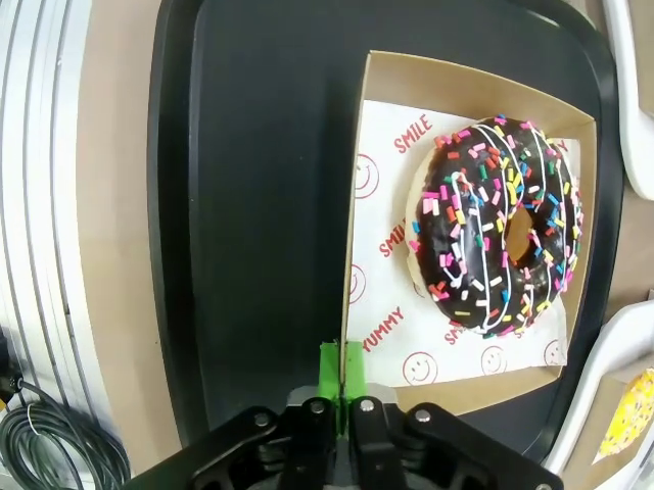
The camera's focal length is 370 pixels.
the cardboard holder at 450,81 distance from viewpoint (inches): 4.8
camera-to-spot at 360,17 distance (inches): 5.0
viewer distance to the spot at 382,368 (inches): 6.0
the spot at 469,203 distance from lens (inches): 4.8
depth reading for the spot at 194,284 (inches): 5.7
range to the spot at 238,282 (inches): 5.8
